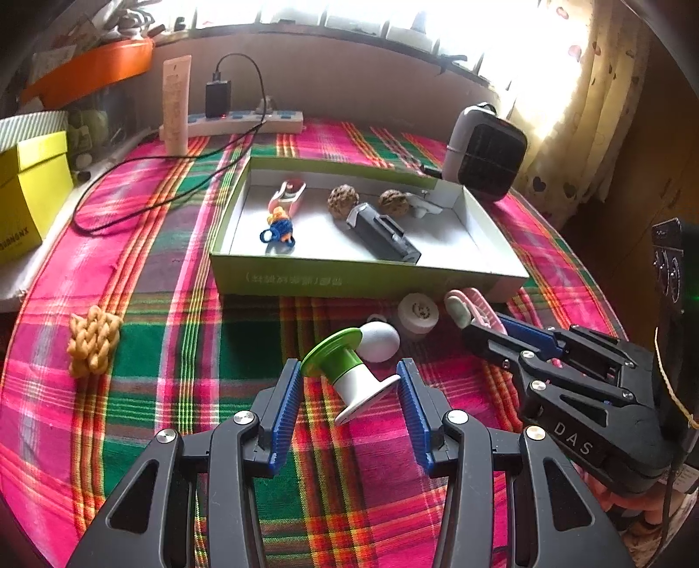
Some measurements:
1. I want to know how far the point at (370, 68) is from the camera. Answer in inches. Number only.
17
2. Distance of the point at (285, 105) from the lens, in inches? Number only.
18
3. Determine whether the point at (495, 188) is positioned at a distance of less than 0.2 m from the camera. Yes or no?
no
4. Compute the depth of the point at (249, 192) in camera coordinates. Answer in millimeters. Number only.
239
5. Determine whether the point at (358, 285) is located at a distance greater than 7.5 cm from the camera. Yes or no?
yes
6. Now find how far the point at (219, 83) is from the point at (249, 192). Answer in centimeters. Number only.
27
